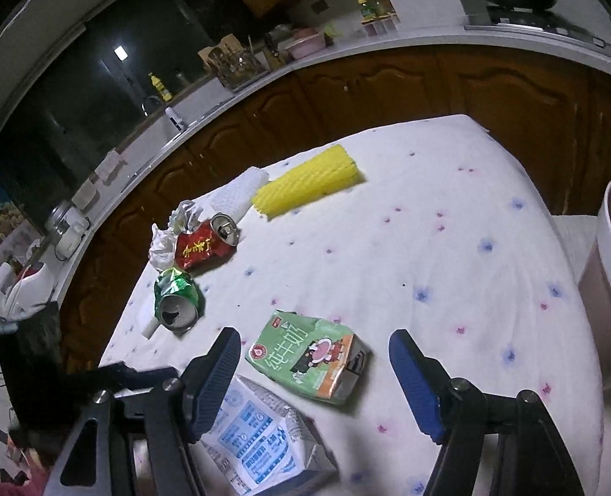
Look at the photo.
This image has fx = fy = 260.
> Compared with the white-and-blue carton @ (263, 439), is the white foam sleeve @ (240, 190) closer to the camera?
No.
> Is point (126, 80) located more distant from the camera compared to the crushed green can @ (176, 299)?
Yes.
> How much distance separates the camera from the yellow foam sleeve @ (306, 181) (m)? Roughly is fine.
0.34 metres.
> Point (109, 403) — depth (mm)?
59 millimetres.
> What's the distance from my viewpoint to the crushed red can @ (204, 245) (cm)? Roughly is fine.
35 centimetres.
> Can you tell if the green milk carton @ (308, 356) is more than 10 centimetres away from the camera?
Yes.
